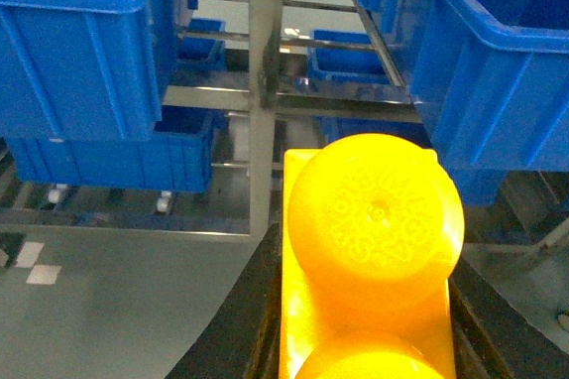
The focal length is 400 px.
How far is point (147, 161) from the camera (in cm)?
85.6
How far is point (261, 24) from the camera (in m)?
0.468
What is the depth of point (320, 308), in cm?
7.2
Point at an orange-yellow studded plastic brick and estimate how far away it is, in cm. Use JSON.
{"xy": [375, 220], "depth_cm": 6.5}
